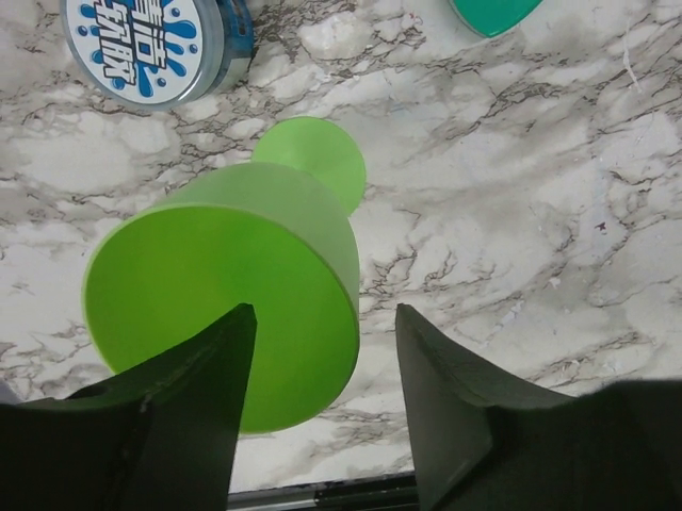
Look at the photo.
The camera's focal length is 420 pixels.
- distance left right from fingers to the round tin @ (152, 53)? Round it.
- Left by 3 inches
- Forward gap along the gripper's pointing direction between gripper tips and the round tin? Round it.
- About 4 inches
